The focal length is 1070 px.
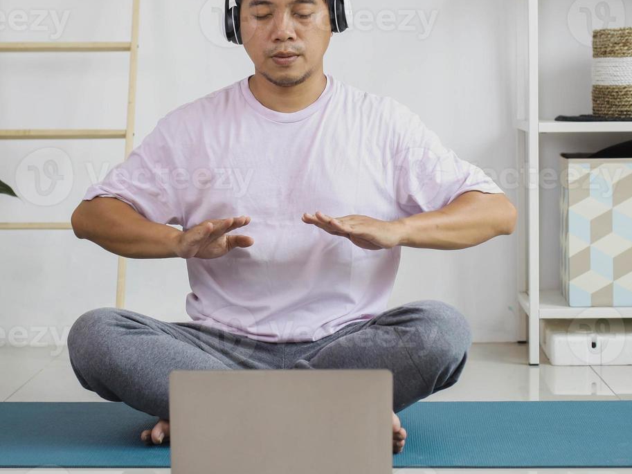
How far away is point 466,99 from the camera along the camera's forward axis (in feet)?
10.7

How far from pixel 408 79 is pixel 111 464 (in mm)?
1691

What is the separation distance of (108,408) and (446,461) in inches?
33.8

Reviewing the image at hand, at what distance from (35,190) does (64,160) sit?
130mm

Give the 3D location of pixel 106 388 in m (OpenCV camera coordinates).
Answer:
(-0.41, 0.30, 2.09)

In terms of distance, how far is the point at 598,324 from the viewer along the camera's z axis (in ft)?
10.3

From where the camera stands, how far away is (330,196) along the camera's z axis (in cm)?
216

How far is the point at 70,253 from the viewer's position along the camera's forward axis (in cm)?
332

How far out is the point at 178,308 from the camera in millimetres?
3327

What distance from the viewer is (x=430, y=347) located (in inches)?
79.5

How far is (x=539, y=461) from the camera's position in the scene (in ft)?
6.70

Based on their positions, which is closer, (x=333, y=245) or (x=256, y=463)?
(x=256, y=463)

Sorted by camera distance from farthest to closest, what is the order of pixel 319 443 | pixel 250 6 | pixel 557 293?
1. pixel 557 293
2. pixel 250 6
3. pixel 319 443

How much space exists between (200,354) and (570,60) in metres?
1.76

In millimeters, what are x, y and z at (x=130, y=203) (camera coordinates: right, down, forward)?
(-383, -70, 2185)

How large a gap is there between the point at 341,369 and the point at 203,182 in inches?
21.7

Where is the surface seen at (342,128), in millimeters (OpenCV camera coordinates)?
(56, -227, 2222)

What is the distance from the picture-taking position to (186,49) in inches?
129

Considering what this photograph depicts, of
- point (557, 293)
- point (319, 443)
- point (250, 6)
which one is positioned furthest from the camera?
point (557, 293)

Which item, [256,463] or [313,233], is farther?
[313,233]

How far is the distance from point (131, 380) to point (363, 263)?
522mm

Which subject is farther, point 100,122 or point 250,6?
point 100,122

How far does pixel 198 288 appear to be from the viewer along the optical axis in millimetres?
2238
